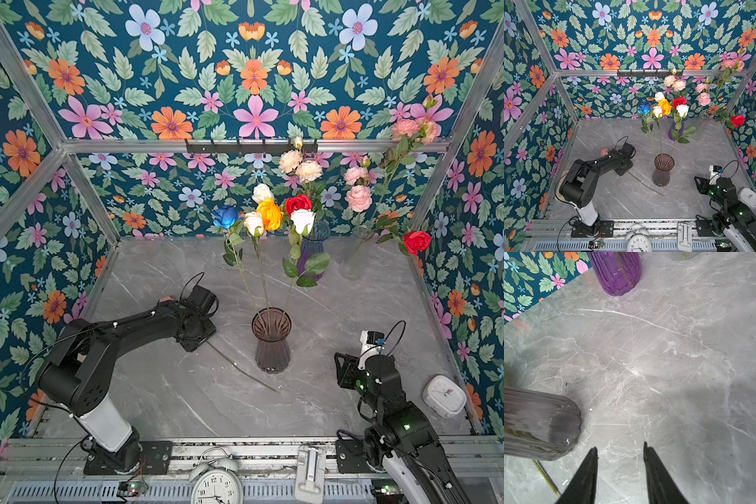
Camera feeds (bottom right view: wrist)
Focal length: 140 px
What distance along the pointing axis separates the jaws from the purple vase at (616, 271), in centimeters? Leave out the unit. 31.6
